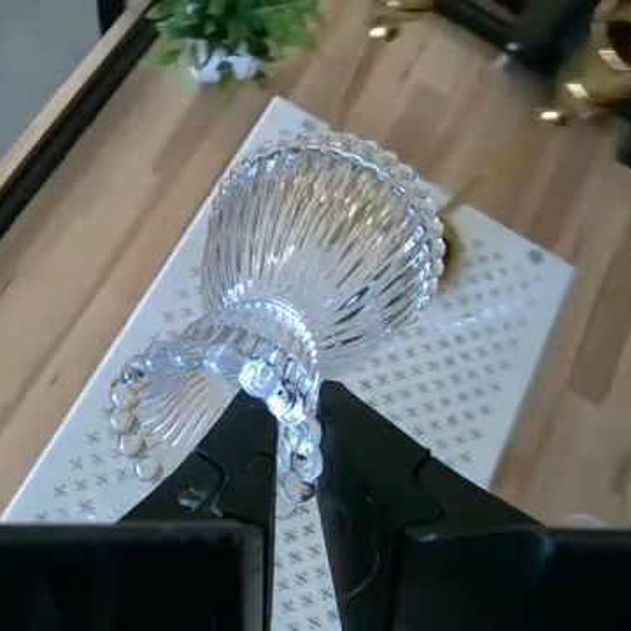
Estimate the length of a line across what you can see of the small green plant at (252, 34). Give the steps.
Real size ~ 12.5 cm
Opposite edges: (160, 34), (312, 34)
Apparent size = 312 - 160 = 152 px
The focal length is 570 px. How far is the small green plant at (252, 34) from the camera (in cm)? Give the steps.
Depth = focal length * real size / apparent size = 570 * 12.5 / 152 = 46.9 cm
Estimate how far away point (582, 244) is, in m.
0.56
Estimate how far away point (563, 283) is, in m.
0.37
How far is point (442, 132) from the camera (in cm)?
56.9
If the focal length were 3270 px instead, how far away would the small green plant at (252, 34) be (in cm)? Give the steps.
Depth = focal length * real size / apparent size = 3270 * 12.5 / 152 = 268.9 cm
